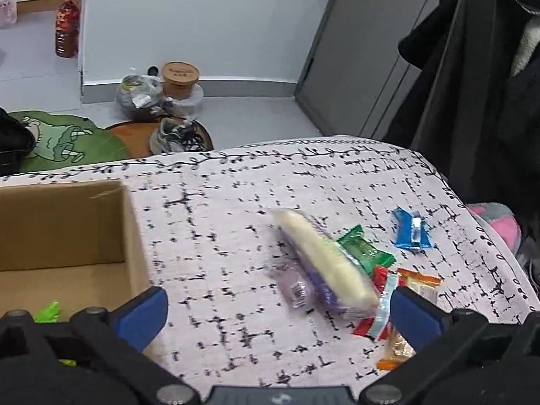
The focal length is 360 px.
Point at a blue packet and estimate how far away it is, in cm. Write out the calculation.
Position in the image: (412, 228)
Edge pixels: (413, 211), (413, 250)
Span in the image = 250 - 211 = 39 px
Real span ≈ 4.5 cm
Depth = focal length * real span / span in the image = 360 * 4.5 / 39 = 41.5 cm
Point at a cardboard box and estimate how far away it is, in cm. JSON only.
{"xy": [21, 247], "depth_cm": 23.0}
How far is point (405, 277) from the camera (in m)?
0.334
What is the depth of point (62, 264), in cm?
26.1
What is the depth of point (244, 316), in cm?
29.3
